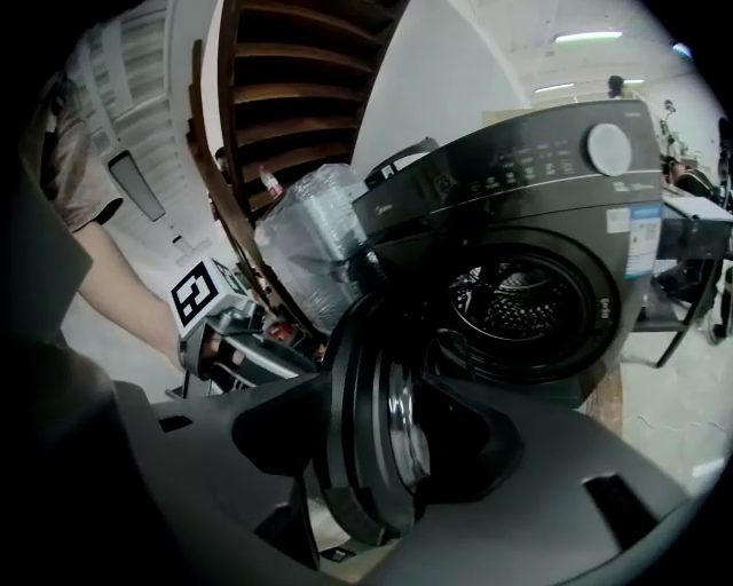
<question>Pixel (489, 177) and pixel (249, 246): which one is nearer to the camera?</question>
<answer>Pixel (489, 177) is closest.</answer>
<question>depth from camera for pixel (333, 317)</question>
<answer>Roughly 877 millimetres.</answer>
<question>Kindly provide the distance between pixel (312, 195) and pixel (359, 140).</question>
<answer>Estimated: 1451 millimetres.</answer>
<question>What depth does the camera see pixel (414, 188) at?</question>
<answer>Approximately 279 millimetres.</answer>
<question>Is pixel (312, 195) nearer to the point the photo was taken from than pixel (359, 140)?</question>
<answer>yes</answer>
<question>What's the z-distance of pixel (270, 285) from the camera?</question>
<answer>Approximately 1371 millimetres.</answer>
<question>If you stretched a string from pixel (414, 188) straight to pixel (333, 317), how long would it be?</question>
<answer>734 millimetres</answer>
